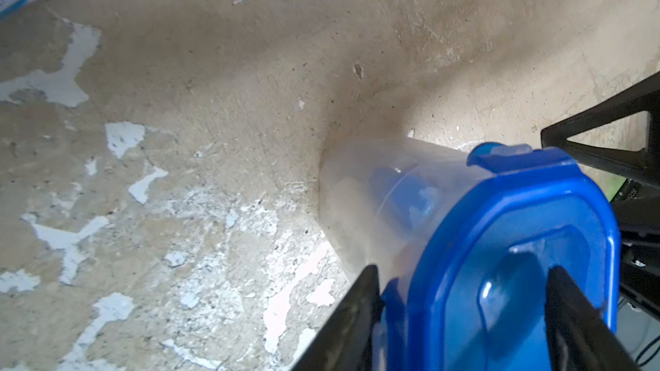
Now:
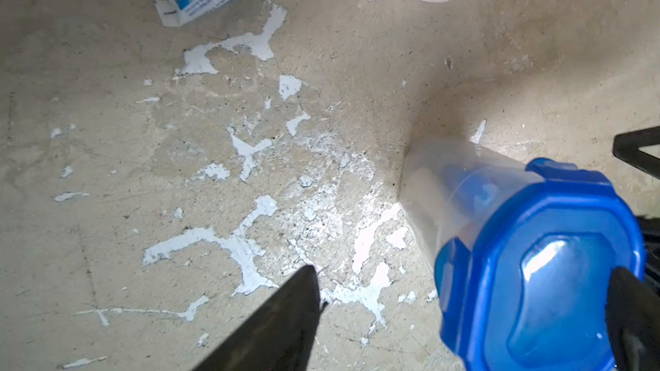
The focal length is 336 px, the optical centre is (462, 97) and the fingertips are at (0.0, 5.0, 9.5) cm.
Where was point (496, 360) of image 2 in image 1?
out of view
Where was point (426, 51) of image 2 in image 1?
[325, 59]
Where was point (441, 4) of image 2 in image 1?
out of view
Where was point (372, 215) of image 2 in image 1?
[282, 277]
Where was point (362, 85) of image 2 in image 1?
[242, 116]
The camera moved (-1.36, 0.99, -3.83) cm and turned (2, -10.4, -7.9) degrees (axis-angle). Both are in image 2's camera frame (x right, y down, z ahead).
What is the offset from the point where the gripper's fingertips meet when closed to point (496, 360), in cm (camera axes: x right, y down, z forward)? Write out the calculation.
Same point in image 1: out of view, so can't triangulate
Depth by eye: about 11.6 cm
Right of the camera: about 1.2 cm
Down from the camera: about 8.5 cm
Offset = (right, down, depth) - fingertips = (1.2, 8.5, 11.6) - (0.0, 5.0, 9.5) = (1.2, 3.5, 2.1) cm
Would closing now pinch that exact spot? no
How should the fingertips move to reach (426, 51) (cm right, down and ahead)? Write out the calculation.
Same point in image 1: (325, 59)
Lens distortion: small
Without the rotation = (325, 59) rotated by (-2, 10.4, 7.9) degrees = (397, 59)
Disparity in x = 397 - 426 = -29 px
Pixels from centre = 397 - 462 = -65 px
Depth = (focal length * move right - pixels from centre * move ahead) / disparity = (336 * (-1.36) - (-65) * (-3.83)) / (-29) = (-456.96 - 248.95) / (-29) = -705.91 / (-29) = 24.3 cm
Right of the camera: about -2.7 cm
Down from the camera: about -3.1 cm
Offset = (right, down, depth) - fingertips = (-2.7, -3.1, 24.3) - (0.0, 5.0, 9.5) = (-2.7, -8.1, 14.8) cm
Would closing now pinch that exact spot? no
